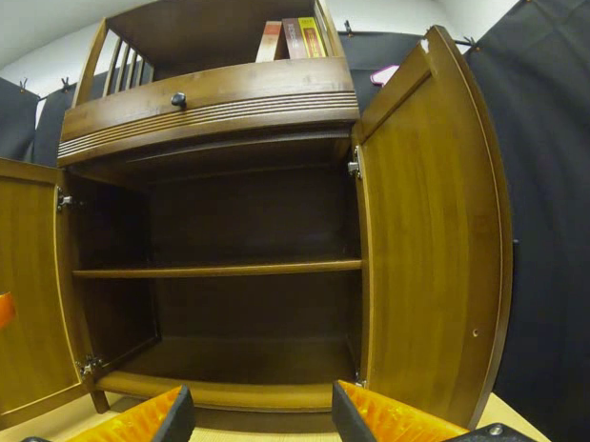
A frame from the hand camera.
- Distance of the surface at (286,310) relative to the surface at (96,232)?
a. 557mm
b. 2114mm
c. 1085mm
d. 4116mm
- a
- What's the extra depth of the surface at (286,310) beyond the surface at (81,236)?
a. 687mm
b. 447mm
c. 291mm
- c
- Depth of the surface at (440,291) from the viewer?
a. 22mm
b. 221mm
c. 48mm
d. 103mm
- b
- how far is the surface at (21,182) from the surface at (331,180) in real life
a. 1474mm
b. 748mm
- b
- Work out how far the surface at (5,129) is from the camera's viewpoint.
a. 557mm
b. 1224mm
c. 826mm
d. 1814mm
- c
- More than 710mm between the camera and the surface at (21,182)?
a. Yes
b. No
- b
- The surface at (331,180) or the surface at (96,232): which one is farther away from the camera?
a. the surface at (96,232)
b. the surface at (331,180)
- b
